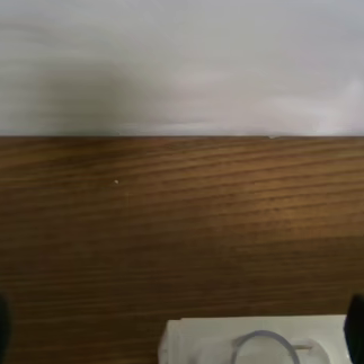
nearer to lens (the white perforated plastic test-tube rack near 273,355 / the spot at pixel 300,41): white perforated plastic test-tube rack near 273,355
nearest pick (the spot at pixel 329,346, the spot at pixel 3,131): spot at pixel 329,346
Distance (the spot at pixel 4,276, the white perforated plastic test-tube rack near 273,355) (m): 0.162
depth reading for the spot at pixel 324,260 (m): 0.232
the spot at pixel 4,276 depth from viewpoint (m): 0.212
